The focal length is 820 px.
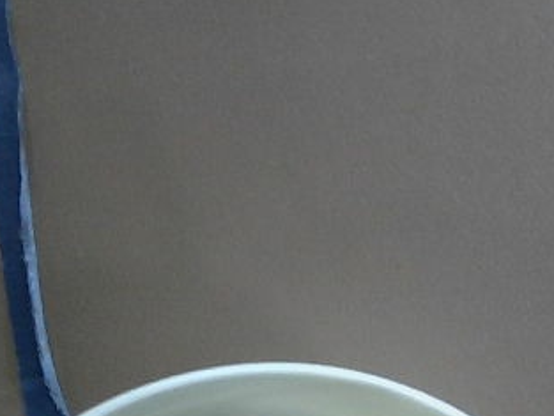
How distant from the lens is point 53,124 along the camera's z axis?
17.5cm

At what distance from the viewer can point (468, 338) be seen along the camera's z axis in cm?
17.7

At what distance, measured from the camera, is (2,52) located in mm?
175

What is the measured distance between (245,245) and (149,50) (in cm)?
4.6

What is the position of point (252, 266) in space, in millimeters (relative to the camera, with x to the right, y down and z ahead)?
(-5, 13, 175)

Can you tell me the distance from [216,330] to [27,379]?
0.041 m

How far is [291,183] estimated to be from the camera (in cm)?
17.7

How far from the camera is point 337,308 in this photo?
6.92 inches

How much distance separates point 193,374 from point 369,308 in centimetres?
4.0

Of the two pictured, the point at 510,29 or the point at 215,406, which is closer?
the point at 215,406

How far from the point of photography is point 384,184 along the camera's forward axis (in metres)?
0.179

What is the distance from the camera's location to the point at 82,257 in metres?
0.173

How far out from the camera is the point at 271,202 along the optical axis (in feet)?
0.580

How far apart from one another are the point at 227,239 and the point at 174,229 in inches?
0.45

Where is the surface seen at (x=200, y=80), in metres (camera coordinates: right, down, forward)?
(-0.016, -0.027, 0.178)

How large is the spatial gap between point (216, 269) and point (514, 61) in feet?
0.258

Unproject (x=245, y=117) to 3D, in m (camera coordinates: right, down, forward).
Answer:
(-0.007, -0.019, 0.178)

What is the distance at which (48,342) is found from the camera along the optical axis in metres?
0.171
